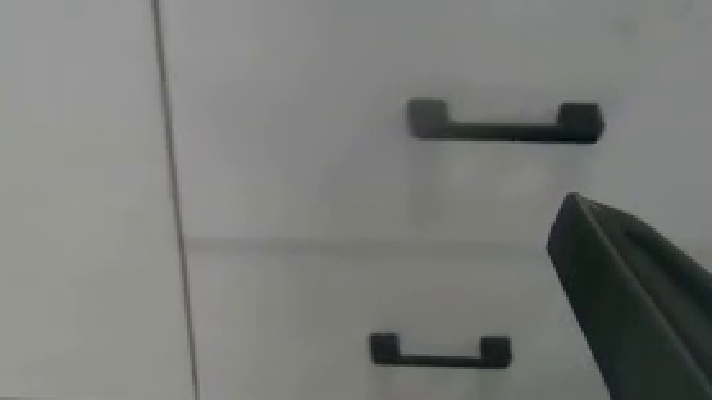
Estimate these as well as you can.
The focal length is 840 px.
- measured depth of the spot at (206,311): 58.5 cm.
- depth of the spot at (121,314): 58.0 cm.
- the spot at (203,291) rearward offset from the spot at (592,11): 11.7 cm.
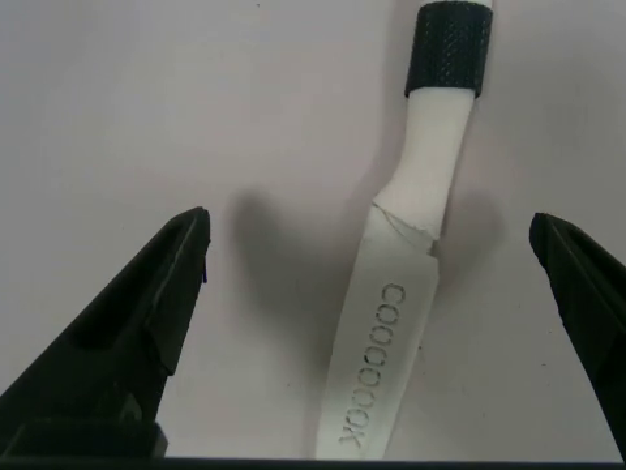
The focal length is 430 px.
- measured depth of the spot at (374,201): 15.4 cm.
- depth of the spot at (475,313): 15.9 cm.
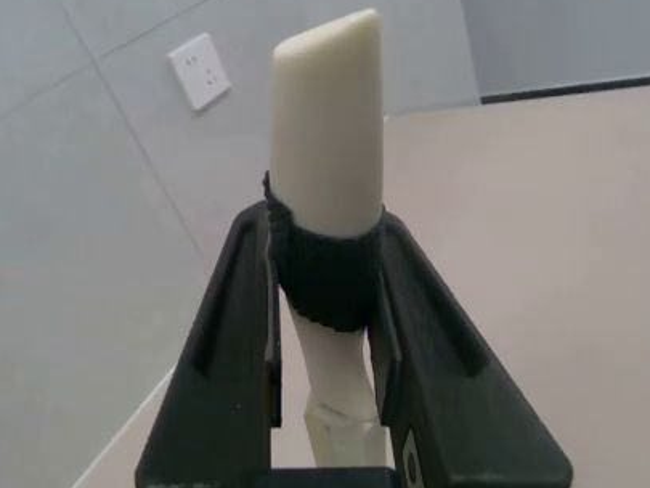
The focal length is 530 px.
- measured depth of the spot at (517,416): 6.8 cm.
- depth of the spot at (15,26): 49.6 cm.
